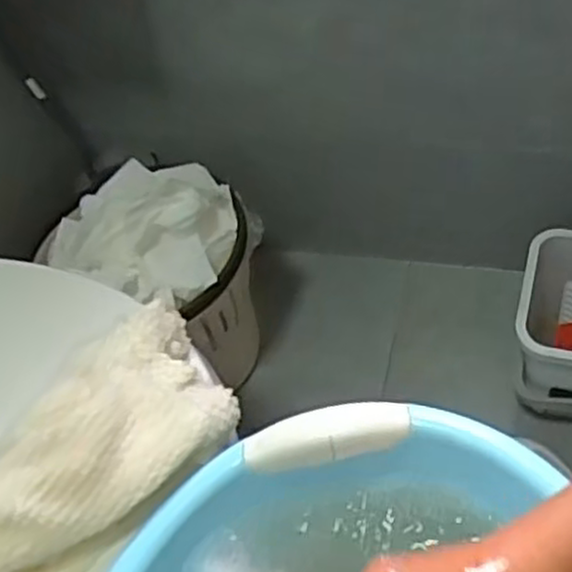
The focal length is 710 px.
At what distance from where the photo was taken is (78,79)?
1026 millimetres

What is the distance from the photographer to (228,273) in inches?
34.81

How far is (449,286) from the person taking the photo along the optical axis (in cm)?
107.3

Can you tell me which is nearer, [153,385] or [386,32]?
[153,385]

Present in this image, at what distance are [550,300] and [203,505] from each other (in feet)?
2.06

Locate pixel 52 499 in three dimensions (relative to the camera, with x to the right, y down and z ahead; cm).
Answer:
(-13.6, 12.4, 49.3)

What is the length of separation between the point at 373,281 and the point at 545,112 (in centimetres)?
45.2

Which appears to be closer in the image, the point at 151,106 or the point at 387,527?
the point at 387,527

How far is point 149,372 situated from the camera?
21.96 inches

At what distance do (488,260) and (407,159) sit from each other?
244 mm

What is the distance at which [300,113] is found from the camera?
1032 millimetres

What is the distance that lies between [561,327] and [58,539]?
0.70 m

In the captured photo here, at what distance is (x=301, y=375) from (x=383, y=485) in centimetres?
70.9

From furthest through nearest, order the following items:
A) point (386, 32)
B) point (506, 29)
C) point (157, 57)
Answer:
point (157, 57), point (386, 32), point (506, 29)

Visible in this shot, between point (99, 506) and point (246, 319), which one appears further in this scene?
point (246, 319)

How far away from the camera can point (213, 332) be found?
0.94 meters

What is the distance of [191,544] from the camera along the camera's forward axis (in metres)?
0.53

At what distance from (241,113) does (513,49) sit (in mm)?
428

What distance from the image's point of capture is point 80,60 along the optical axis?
1000mm

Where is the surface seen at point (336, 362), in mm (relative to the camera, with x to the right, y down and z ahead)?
(89, 125, 1252)

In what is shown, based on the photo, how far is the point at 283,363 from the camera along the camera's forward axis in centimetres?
125.5

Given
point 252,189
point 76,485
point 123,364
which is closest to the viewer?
point 76,485

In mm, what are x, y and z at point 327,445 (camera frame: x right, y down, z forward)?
(31, 106, 515)
